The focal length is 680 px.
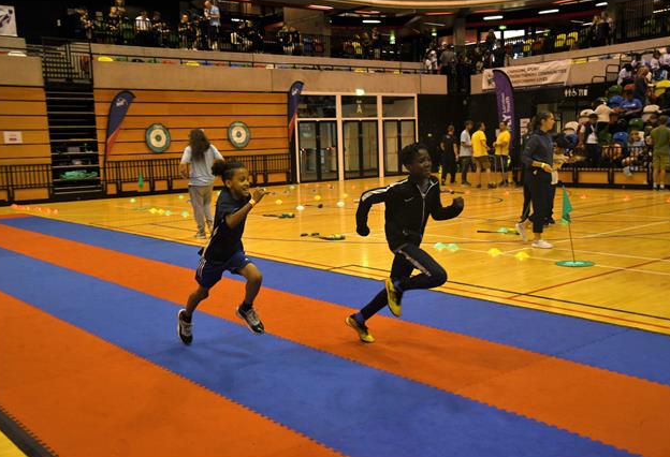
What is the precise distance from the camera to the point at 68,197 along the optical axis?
20457 millimetres

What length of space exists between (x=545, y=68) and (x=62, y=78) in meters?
17.1

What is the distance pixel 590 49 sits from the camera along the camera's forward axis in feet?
86.2

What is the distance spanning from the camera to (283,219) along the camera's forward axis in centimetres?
1362

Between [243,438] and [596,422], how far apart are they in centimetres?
185

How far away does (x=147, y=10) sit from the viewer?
2757cm

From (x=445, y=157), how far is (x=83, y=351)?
18034 millimetres

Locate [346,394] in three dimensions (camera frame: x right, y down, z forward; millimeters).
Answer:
(68, 998, 4074)

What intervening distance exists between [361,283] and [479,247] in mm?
2729

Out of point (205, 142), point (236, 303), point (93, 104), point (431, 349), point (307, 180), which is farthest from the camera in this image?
point (307, 180)

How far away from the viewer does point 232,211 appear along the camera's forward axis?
195 inches

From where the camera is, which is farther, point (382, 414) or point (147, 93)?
point (147, 93)

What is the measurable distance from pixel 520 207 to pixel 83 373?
36.8ft

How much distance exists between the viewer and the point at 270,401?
3997 millimetres

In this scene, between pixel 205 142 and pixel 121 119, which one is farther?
pixel 121 119

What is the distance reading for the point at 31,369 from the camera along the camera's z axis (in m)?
4.74

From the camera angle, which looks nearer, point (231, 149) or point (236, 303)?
point (236, 303)

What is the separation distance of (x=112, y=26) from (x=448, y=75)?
1433 centimetres

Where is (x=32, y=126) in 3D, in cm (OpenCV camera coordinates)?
(-887, -301, 1991)

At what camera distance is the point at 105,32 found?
2185 centimetres

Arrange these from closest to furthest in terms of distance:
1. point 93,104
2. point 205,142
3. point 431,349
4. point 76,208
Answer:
point 431,349 < point 205,142 < point 76,208 < point 93,104

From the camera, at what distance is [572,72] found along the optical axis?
2532 centimetres

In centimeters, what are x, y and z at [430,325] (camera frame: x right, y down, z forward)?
(78, 80, 558)
